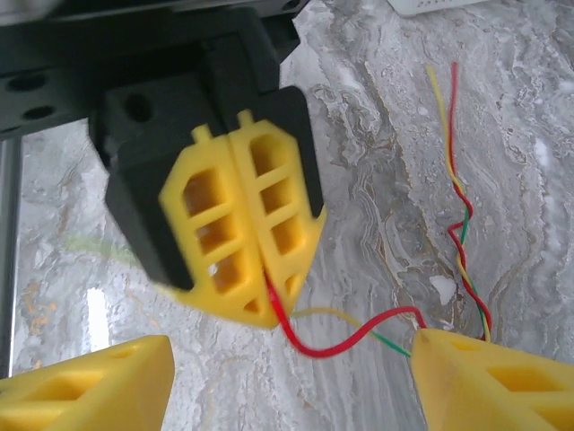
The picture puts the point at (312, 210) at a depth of 11 centimetres.
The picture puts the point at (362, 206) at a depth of 29 centimetres.
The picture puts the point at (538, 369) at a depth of 7 centimetres.
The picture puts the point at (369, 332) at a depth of 24 centimetres.
